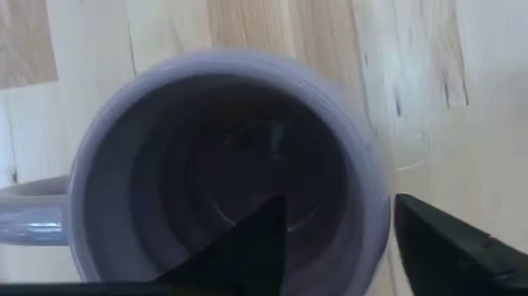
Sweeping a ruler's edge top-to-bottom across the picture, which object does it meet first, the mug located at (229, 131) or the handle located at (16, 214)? the mug
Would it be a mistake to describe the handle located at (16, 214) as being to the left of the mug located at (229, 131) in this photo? no
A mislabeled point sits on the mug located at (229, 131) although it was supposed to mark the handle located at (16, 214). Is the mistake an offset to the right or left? right
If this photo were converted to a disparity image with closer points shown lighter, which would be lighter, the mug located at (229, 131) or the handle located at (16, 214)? the handle
